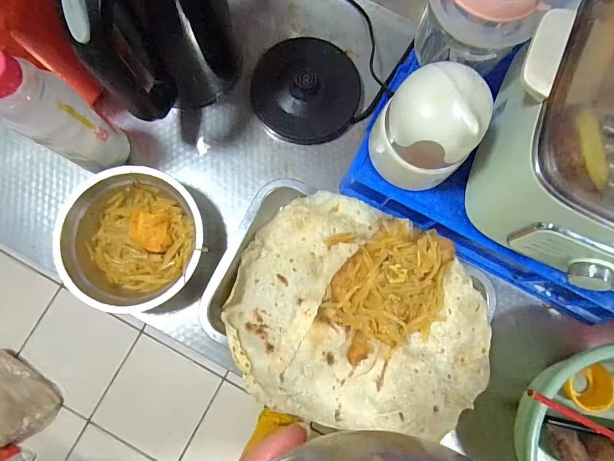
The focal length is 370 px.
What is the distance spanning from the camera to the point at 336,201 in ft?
1.450

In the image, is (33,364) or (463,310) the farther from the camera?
(33,364)

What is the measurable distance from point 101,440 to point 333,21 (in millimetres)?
1383

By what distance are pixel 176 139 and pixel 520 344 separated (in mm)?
527

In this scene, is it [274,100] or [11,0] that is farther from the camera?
[274,100]

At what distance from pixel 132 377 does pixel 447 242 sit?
3.873ft

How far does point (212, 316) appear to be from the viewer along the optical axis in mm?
435

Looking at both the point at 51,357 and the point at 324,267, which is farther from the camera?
the point at 51,357

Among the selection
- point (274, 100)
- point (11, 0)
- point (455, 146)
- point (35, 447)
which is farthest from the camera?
point (35, 447)

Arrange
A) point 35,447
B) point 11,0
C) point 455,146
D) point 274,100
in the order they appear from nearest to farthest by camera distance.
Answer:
1. point 455,146
2. point 11,0
3. point 274,100
4. point 35,447

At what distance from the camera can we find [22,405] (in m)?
1.110

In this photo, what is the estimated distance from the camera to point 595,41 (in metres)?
0.286

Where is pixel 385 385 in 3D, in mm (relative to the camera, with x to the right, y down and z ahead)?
(88, 173, 416)

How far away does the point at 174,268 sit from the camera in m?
0.448

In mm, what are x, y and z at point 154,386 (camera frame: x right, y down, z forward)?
(-499, 510, 1221)

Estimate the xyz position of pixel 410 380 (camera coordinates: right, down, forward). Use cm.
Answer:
(11.6, 16.7, 41.5)

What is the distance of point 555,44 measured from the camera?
29.6cm

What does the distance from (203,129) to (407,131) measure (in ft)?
0.969

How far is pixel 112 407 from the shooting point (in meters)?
1.215

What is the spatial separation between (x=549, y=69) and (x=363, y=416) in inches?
14.62

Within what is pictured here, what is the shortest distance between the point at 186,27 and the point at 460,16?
28.4 centimetres

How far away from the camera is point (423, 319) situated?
1.437 ft

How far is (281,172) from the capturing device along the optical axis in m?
0.496
